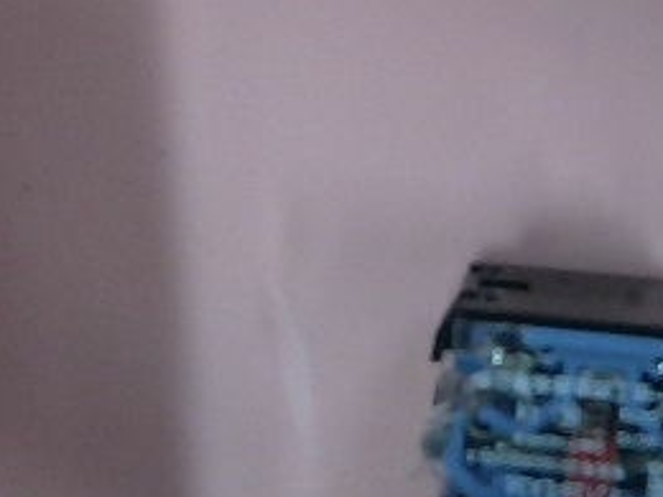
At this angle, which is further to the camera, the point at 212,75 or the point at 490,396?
the point at 212,75

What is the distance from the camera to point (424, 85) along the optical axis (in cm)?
15.1

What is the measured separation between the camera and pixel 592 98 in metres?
0.148

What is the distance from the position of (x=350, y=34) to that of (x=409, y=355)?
0.142ft

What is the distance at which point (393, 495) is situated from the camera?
16.5 cm

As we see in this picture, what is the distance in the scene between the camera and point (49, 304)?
0.165 meters

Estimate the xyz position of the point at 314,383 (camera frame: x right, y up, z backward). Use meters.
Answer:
(-0.002, -0.018, -0.162)

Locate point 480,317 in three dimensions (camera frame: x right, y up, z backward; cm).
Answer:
(1.7, -0.8, -13.1)

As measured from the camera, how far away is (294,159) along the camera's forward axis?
0.510 feet

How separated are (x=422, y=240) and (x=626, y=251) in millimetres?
27

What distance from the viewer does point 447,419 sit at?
0.131 metres

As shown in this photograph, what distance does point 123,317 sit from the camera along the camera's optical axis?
16.4 centimetres

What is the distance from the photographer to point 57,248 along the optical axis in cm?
16.3

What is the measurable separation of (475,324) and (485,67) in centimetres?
3.7

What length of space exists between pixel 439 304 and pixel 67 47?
58 mm

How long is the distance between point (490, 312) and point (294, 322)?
37 millimetres

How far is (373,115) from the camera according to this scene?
15.2 centimetres

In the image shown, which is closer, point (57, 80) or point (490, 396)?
point (490, 396)

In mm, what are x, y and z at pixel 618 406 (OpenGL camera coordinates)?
(31, -17, -127)
